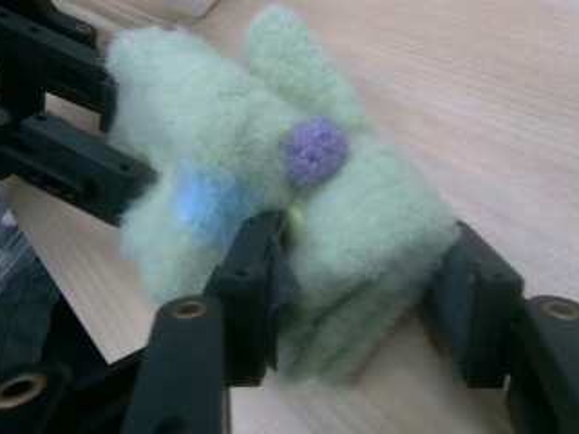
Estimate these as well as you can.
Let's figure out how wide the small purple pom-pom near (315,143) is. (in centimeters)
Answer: 1.5
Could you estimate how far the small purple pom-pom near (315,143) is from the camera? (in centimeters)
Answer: 9.0
